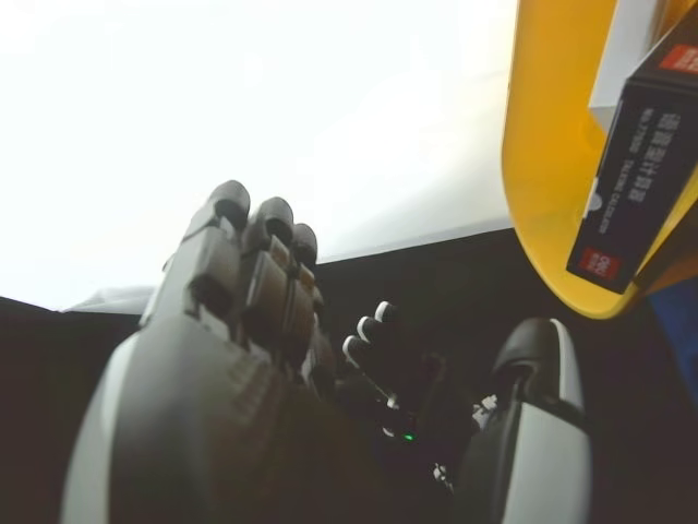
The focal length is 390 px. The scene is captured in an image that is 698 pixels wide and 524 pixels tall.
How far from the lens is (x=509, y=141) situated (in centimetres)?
32.4

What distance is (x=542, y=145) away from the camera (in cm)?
32.4

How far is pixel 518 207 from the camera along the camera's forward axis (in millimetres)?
342

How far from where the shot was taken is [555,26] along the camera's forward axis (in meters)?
0.242

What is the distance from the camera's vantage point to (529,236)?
1.105ft

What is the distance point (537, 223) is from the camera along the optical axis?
0.337 m

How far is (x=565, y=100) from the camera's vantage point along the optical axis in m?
0.298
